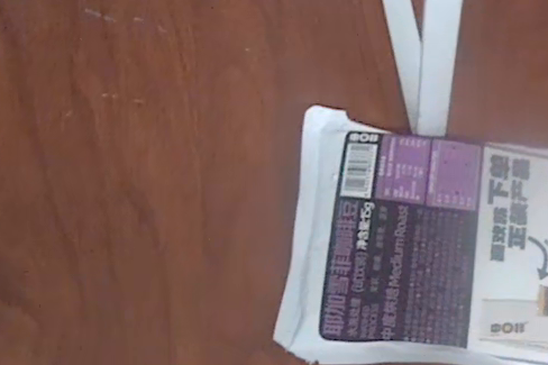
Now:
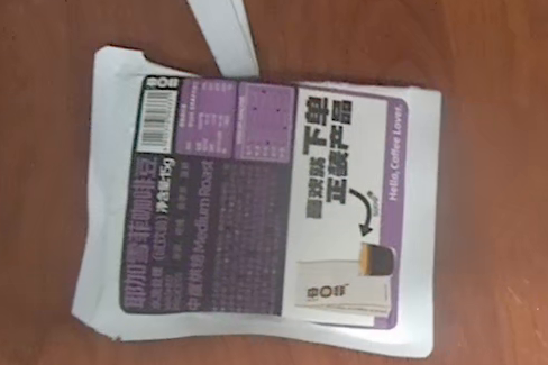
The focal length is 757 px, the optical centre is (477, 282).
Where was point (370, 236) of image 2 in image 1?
[546, 279]
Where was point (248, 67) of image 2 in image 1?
[439, 128]
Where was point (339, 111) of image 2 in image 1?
[519, 168]
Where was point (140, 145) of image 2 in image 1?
[344, 190]
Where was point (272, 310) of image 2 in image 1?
[458, 342]
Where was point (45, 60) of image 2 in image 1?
[256, 117]
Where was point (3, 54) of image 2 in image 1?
[221, 110]
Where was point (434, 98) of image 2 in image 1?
out of view
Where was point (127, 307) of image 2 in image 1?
[326, 333]
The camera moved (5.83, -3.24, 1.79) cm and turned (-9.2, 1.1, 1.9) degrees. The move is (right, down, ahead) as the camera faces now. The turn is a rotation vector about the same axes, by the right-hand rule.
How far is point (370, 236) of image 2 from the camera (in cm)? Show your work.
Match in image 1: (546, 279)
Lens distortion: small
With the camera's turn undone = (546, 279) rotated by (9.2, -1.1, -1.9) degrees = (530, 154)
Disparity in x = 530 − 370 = 160 px
Pixels from centre = 530 − 477 = 53 px
Depth = (focal length × move right − pixels from centre × move ahead) ÷ disparity = (757 × 5.83 − 53 × 1.79) ÷ 160 = (4413.31 − 94.87) ÷ 160 = 4318.44 ÷ 160 = 27.0 cm
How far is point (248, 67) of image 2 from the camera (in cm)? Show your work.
Match in image 1: (439, 128)
Lens distortion: small, but non-square pixels can throw off triangulation
Estimated depth ≈ 26.9 cm
